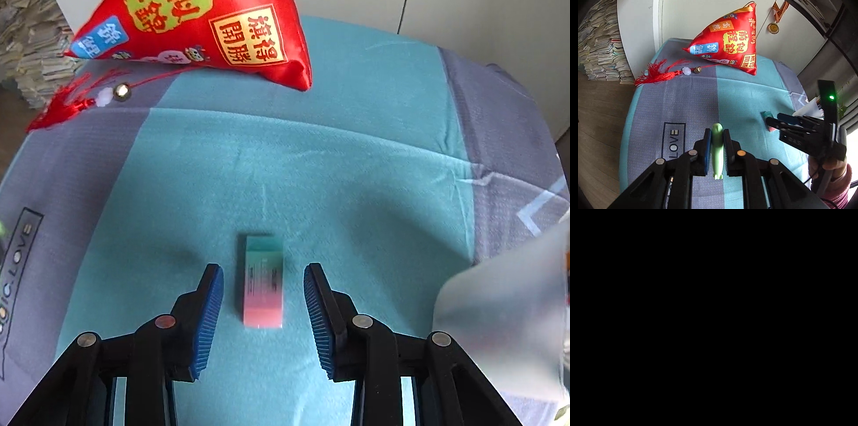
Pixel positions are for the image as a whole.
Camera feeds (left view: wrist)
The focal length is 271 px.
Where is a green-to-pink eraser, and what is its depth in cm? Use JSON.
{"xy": [263, 281], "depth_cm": 13.1}
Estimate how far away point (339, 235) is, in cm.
14.7
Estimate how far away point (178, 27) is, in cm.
15.3
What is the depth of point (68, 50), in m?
0.157
